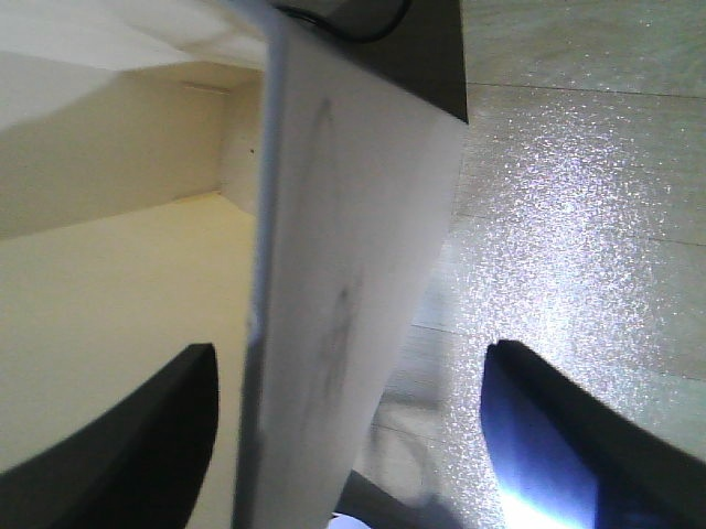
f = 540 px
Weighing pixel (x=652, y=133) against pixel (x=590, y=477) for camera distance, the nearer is pixel (x=590, y=477).
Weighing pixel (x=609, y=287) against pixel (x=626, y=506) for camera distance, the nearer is pixel (x=626, y=506).
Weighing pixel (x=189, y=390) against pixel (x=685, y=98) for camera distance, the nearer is pixel (x=189, y=390).
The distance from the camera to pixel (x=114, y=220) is 0.482 meters.
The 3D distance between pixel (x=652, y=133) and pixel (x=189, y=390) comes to 0.535 meters.
